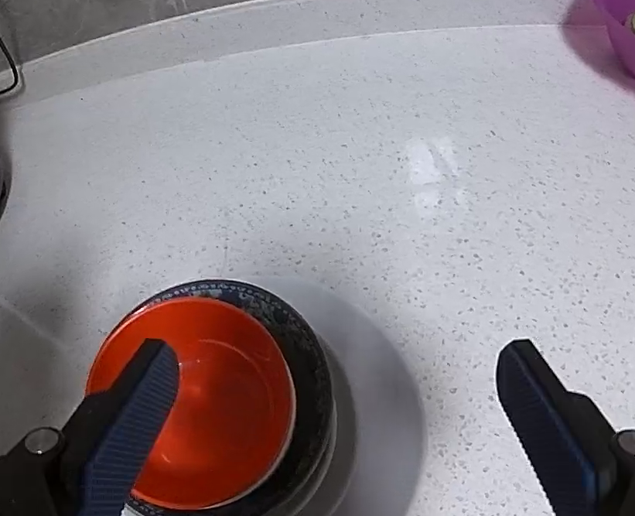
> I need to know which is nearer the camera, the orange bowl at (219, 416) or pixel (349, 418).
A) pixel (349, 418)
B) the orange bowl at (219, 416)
B
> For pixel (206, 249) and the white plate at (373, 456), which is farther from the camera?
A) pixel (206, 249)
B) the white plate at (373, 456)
A
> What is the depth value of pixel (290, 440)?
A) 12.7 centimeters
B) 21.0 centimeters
B
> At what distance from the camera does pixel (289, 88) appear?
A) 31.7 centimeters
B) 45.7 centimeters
B
